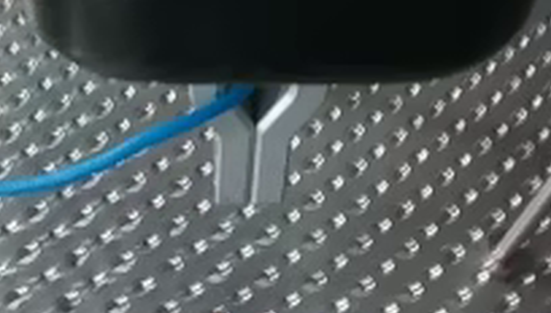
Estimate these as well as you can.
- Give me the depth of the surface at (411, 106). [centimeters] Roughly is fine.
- 41 centimeters.
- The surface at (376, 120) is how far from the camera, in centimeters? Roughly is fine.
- 40 centimeters.
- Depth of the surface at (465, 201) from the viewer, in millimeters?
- 387 millimeters.
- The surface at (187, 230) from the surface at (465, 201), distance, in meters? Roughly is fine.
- 0.13 meters.
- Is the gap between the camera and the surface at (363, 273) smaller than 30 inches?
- Yes.
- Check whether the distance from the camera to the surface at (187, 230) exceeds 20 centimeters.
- Yes.
